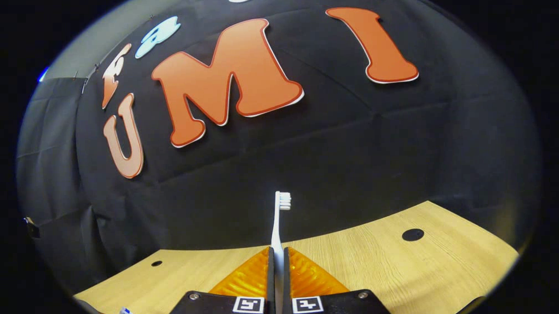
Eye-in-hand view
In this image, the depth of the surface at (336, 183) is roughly 0.394 meters.
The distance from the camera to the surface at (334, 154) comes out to 0.377 meters.
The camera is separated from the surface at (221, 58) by 0.339 meters.
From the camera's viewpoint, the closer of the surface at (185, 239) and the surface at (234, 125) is the surface at (234, 125).
